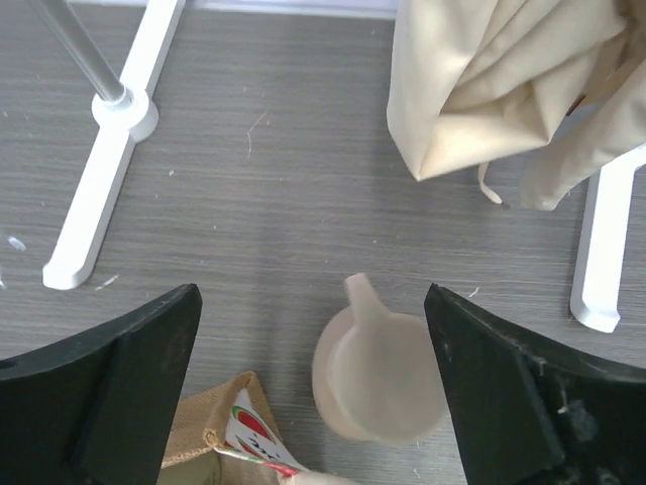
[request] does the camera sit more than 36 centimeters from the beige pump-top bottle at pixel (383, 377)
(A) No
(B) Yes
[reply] A
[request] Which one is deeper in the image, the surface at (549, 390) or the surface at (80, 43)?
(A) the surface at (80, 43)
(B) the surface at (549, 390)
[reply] A
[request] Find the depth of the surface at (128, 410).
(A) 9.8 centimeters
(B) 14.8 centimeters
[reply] A
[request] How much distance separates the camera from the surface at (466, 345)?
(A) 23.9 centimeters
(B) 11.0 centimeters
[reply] B
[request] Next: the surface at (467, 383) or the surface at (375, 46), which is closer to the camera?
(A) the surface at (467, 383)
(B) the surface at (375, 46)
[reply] A
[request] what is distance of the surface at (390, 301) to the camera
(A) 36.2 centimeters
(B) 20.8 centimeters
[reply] A
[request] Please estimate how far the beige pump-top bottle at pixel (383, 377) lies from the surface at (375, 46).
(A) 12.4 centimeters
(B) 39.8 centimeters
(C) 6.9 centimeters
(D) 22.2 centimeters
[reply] B
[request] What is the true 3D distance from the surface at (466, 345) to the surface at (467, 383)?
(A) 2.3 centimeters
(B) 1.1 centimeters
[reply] B
